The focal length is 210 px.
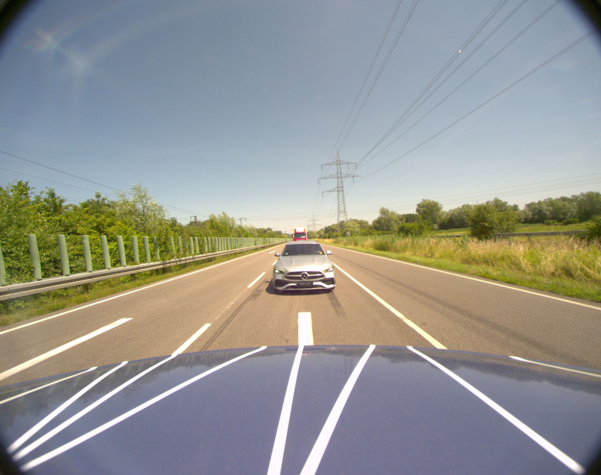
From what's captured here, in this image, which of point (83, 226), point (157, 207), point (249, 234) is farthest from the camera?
point (249, 234)

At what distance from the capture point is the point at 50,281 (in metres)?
6.74

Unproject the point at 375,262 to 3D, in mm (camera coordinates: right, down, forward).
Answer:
(4545, 1394, 13070)

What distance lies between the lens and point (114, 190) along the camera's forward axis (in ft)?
56.9

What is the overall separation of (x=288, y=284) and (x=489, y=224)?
21149 mm

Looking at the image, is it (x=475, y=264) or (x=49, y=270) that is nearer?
(x=49, y=270)

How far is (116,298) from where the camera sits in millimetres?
6672

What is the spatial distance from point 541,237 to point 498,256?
31.8 feet

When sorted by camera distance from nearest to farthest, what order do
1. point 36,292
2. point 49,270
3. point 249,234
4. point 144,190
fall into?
point 36,292 < point 49,270 < point 144,190 < point 249,234

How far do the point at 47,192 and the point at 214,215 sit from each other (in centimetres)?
2235

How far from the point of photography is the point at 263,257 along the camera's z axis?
760 inches

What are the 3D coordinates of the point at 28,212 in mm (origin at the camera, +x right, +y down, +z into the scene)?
(-9821, -989, 7575)

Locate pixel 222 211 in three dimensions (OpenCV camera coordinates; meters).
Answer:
(-12.30, -4.34, 32.59)

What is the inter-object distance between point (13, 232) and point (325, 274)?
416 inches

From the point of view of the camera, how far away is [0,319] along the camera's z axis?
4.83 m

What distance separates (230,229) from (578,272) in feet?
104

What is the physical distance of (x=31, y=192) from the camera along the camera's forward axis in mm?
9334

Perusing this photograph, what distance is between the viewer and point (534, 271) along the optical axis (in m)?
7.64

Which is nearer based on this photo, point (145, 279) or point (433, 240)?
point (145, 279)

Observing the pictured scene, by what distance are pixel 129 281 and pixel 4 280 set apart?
355 centimetres

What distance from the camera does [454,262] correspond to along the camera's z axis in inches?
446

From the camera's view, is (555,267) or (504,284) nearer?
(504,284)

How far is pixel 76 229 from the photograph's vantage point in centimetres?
944
